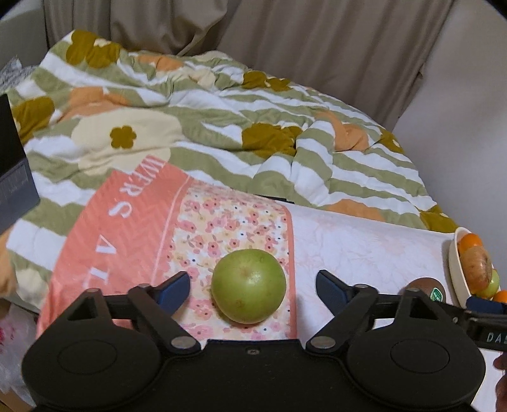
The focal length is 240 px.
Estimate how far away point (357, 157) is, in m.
0.749
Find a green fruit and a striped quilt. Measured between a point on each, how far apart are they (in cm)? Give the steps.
Green fruit: at (249, 285), depth ≈ 14.1 cm
Striped quilt: at (99, 106), depth ≈ 48.5 cm
Offset across the image ≈ 54.3 cm
Depth offset = 48.5 - 14.1 = 34.4 cm
Distance = √(offset across the image² + depth offset²) = √(54.3² + 34.4²) = 64.3 cm
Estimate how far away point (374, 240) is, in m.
0.255
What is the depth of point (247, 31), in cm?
89.0
